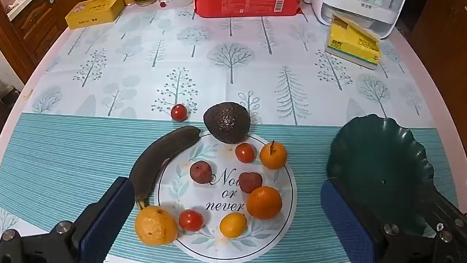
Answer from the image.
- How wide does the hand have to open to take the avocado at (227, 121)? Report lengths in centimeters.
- roughly 6.6 centimeters
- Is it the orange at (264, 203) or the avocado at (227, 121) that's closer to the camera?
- the orange
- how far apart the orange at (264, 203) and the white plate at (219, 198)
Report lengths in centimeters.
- roughly 6.9 centimeters
